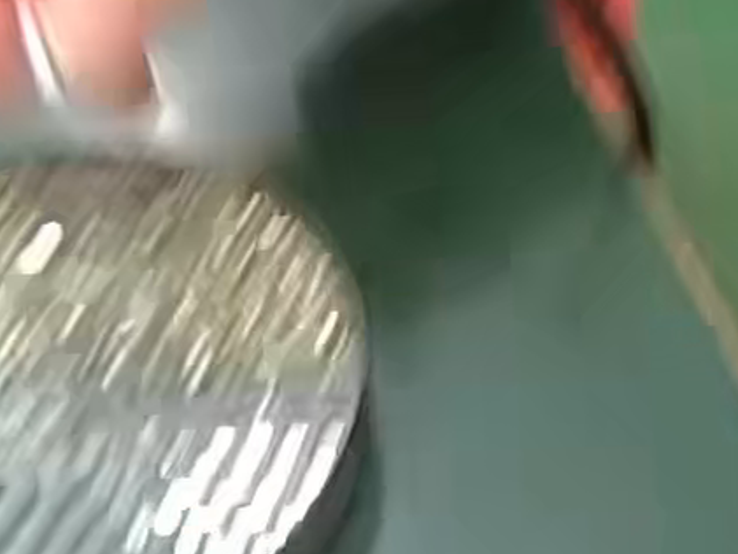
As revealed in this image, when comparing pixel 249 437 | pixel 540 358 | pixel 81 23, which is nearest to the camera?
pixel 81 23

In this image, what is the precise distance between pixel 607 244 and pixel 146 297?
0.401ft

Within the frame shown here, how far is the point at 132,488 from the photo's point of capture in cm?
23.2

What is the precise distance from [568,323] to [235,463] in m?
0.112

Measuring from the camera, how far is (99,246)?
0.846ft

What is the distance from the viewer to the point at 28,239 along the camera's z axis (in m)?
0.260

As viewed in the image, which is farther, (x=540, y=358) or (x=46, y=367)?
(x=540, y=358)

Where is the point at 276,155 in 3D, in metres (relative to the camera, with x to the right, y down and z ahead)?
(-0.023, -0.030, 0.322)

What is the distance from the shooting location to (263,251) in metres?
0.256

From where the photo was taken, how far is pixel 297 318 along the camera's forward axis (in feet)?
0.818

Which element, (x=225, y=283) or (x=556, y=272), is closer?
(x=225, y=283)

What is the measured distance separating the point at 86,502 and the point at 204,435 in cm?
2.4

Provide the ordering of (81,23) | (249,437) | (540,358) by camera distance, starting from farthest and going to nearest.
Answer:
(540,358) > (249,437) > (81,23)

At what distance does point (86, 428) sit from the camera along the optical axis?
239 millimetres

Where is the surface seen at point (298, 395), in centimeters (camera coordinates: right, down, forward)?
(-1.3, 2.3, 24.2)

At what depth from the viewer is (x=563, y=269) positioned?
31.7 centimetres

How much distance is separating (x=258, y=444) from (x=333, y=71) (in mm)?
120

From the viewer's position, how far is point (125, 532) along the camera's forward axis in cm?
22.7

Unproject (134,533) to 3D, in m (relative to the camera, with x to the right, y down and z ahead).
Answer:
(-0.042, 0.046, 0.227)

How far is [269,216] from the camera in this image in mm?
261

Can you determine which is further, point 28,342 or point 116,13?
point 28,342
